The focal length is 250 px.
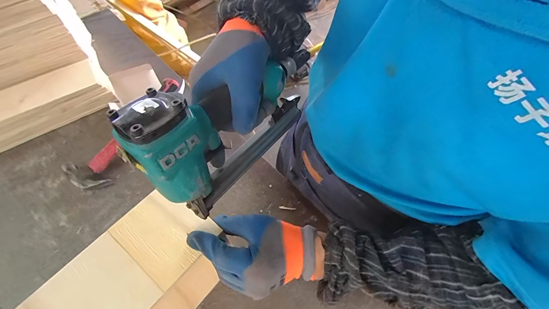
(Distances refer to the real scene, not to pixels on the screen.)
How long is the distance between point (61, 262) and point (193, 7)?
2298mm

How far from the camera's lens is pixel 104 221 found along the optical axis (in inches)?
20.92

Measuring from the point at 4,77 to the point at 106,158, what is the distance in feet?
1.227

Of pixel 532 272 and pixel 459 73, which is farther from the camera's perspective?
pixel 532 272

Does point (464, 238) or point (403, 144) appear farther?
point (464, 238)

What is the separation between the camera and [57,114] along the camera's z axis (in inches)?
25.80

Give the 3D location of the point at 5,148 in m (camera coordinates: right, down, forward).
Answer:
(-0.686, -0.016, 0.640)

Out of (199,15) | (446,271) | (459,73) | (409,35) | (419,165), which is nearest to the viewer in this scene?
(459,73)

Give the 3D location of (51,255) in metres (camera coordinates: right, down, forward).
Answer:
(-0.443, 0.201, 0.498)

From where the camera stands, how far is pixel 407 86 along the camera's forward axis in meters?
0.215

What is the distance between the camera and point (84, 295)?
29.2 centimetres

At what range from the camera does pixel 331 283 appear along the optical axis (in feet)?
0.980

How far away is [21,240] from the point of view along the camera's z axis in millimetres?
525

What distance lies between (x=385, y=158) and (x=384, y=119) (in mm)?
51

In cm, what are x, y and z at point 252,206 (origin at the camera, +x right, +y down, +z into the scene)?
(-5.0, 11.5, 55.8)

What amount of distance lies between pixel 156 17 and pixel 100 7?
513 millimetres

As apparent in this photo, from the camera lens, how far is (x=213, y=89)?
262 millimetres

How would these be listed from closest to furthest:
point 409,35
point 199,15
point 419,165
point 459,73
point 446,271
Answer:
point 459,73, point 409,35, point 419,165, point 446,271, point 199,15

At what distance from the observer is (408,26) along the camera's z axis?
19.7 cm

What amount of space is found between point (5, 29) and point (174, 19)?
119.8 centimetres

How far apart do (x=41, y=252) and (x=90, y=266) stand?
32.1 cm

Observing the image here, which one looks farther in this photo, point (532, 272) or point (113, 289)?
point (113, 289)

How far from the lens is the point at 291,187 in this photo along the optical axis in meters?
0.583
